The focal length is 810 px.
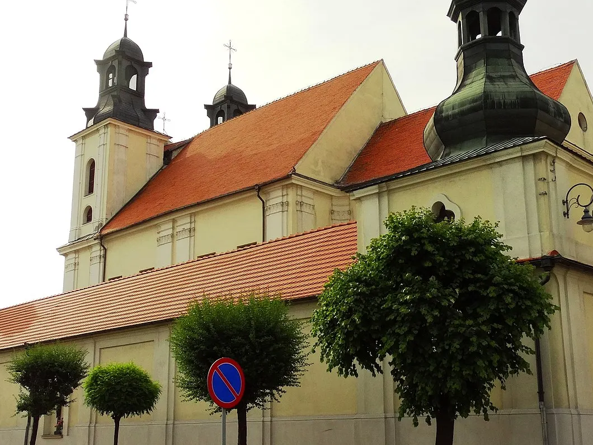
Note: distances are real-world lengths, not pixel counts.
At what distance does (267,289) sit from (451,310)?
23.4 feet

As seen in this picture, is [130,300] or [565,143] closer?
[565,143]

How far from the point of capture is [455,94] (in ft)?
68.0

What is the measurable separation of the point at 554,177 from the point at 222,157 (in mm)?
21282

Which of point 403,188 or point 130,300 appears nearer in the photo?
point 403,188

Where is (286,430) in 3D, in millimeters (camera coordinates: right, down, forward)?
(-255, 5396, 20977)

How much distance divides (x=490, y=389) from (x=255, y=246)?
11135 mm

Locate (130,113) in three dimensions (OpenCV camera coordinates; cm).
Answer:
(-907, -593, 4458)

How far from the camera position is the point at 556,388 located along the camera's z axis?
16.5m

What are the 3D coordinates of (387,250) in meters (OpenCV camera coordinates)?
(1.73, 0.53, 15.42)

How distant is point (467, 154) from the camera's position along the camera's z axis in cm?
1901

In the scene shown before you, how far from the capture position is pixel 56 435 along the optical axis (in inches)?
1124

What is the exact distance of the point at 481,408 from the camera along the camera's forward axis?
15021 millimetres

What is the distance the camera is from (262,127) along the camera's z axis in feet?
121

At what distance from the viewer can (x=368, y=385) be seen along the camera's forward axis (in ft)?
63.4

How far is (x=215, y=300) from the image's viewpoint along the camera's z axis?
20588mm

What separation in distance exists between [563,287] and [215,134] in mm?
26331

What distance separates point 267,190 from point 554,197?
49.4 feet

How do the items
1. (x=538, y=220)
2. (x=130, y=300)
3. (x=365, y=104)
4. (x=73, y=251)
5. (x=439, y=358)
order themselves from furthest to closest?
(x=73, y=251) → (x=365, y=104) → (x=130, y=300) → (x=538, y=220) → (x=439, y=358)

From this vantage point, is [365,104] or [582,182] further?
[365,104]

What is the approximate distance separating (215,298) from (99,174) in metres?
20.5

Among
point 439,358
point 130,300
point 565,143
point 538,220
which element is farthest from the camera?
point 130,300

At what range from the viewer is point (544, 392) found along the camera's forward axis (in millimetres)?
16478
